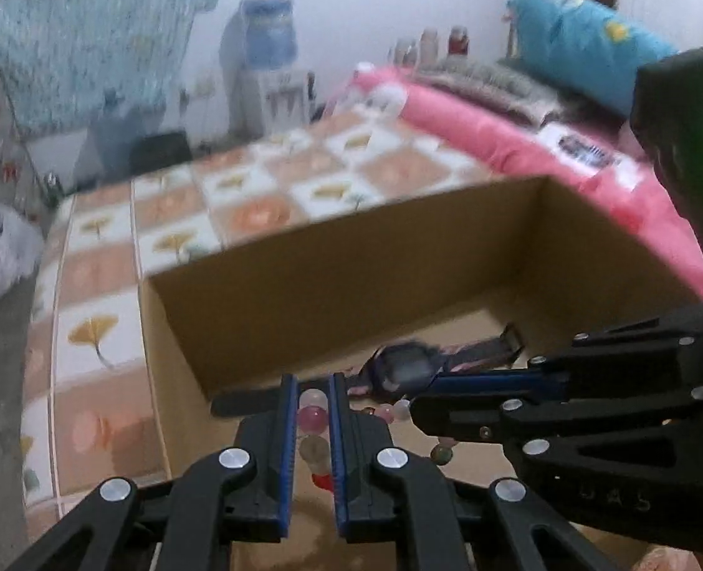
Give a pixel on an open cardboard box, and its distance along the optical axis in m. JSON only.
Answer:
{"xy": [342, 251], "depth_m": 0.237}

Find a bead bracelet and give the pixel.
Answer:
(314, 416)

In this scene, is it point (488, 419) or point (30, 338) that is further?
point (30, 338)

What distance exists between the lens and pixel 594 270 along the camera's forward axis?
0.250 m

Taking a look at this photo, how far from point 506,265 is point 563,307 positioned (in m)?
0.066

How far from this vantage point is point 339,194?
0.456m

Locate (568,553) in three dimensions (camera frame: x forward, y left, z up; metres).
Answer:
(0.050, -0.043, -0.049)

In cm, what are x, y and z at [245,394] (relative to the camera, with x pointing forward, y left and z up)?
(25.2, 7.3, -7.6)

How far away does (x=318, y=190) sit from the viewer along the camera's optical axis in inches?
18.22

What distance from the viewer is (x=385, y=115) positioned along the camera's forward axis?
0.611m

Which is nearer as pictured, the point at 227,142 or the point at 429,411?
the point at 429,411

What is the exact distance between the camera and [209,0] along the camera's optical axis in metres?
1.337

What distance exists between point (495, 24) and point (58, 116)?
9.074 ft

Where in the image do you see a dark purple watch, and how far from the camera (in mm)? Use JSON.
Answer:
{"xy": [404, 364], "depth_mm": 258}

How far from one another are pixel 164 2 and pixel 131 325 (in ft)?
5.722

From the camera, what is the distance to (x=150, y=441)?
0.730 feet

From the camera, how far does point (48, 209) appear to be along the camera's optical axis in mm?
1356

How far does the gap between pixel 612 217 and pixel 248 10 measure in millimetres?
1755

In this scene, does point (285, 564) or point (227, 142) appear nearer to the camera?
point (285, 564)

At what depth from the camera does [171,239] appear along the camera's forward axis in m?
0.393
